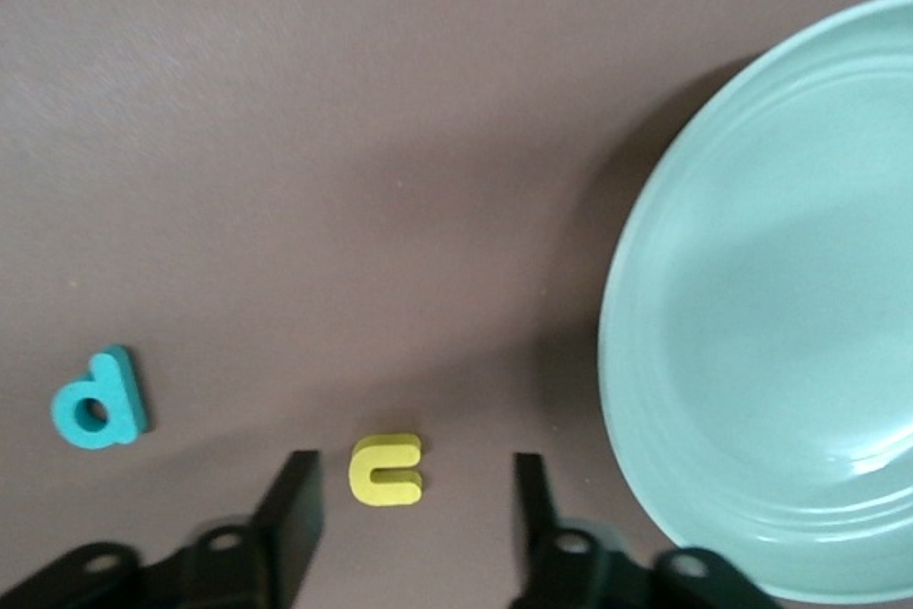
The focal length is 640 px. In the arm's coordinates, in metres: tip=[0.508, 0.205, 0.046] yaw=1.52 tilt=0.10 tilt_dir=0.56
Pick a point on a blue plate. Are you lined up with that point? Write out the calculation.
Blue plate: pixel (795, 336)
Going straight down, the gripper lands at: (419, 398)
Error right in the image ≈ 0.128 m
Error up in the image ≈ 0.021 m
Image right, in the arm's axes = (cos(yaw), sin(yaw)) = (cos(1.52), sin(1.52)) = (0.051, 0.999)
Image up, in the arm's axes = (-sin(yaw), cos(yaw)) = (-0.999, 0.051)
Move = error right × image right + error up × image up = 0.128 × (0.051, 0.999) + 0.021 × (-0.999, 0.051) = (-0.014, 0.129) m
Target = tip + move = (0.508, 0.205) + (-0.014, 0.129) = (0.494, 0.334) m
Length of the move = √((-0.014)² + 0.129²) = 0.130 m
Lined up (within 0.02 m)? 0.130 ≥ 0.02, so no
